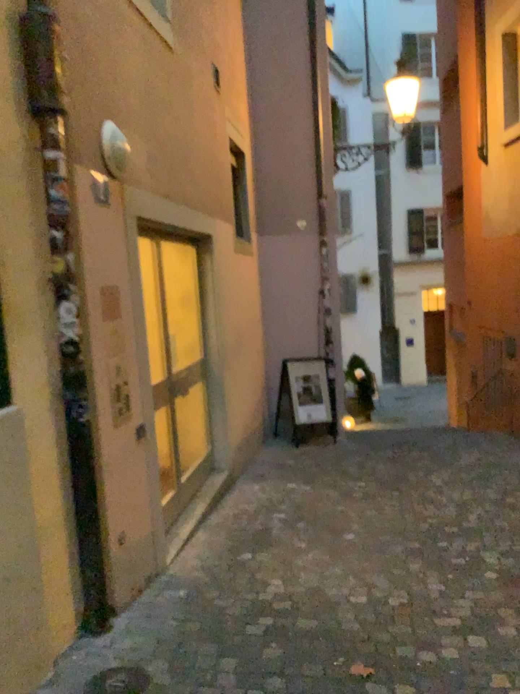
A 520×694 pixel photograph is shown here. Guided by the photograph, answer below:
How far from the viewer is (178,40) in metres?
4.50

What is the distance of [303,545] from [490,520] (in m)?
1.45

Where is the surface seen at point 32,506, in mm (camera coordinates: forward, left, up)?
(2365, 927, -686)

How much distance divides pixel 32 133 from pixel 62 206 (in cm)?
34

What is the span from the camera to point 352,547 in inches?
152

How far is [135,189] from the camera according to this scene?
353cm

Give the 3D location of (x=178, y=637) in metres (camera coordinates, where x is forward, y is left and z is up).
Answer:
(2.70, 0.37, -1.39)

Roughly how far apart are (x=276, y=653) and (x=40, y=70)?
2742mm

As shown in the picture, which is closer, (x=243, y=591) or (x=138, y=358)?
(x=243, y=591)

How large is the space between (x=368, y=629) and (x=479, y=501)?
2.41m

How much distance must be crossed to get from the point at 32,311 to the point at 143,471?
52.9 inches

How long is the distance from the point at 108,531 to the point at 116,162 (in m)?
1.92

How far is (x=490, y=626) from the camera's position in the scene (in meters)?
2.71

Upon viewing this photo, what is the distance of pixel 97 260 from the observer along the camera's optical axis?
2979mm

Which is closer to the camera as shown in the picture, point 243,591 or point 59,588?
point 59,588

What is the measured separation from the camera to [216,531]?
4.31 m

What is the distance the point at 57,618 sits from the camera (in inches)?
99.1

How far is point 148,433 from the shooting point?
3561 mm

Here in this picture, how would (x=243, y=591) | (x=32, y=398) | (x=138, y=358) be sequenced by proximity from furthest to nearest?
1. (x=138, y=358)
2. (x=243, y=591)
3. (x=32, y=398)

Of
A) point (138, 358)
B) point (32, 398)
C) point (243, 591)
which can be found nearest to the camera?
point (32, 398)

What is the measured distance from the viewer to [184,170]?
15.1 feet

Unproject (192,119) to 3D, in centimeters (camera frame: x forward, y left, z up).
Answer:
(480, 55, 183)
